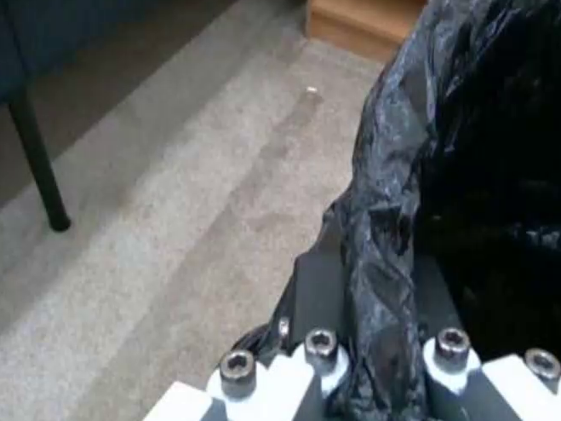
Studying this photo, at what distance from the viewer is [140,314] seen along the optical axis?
0.591m

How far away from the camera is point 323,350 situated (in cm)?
9.3

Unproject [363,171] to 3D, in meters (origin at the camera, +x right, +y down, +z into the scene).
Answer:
(0.023, -0.008, 0.113)

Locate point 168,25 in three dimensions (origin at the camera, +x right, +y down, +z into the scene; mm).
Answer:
(-273, -343, 1090)

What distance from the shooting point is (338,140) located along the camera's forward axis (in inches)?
33.62

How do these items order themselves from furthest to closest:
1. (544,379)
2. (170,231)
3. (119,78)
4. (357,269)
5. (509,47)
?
(119,78) > (170,231) > (509,47) > (357,269) > (544,379)

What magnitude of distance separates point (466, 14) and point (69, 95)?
90.4 cm

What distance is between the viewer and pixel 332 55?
41.73 inches

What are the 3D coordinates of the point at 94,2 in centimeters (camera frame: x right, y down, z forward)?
(-25.2, -21.2, 60.9)

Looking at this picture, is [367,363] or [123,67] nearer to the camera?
[367,363]

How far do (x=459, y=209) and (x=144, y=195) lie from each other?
2.065 feet

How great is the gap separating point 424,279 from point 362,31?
100.1cm

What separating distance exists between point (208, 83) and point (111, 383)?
0.558 m

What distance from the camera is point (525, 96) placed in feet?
0.513

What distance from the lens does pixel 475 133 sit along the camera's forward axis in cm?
16.0

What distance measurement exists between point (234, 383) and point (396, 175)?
0.057 metres

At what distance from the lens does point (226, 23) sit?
1.121 metres

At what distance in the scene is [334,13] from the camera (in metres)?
1.047

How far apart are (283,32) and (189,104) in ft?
1.135

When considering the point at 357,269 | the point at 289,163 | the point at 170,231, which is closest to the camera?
the point at 357,269

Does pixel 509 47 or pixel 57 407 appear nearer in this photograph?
pixel 509 47

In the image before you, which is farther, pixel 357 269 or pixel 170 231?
pixel 170 231

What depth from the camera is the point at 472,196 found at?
17.7cm
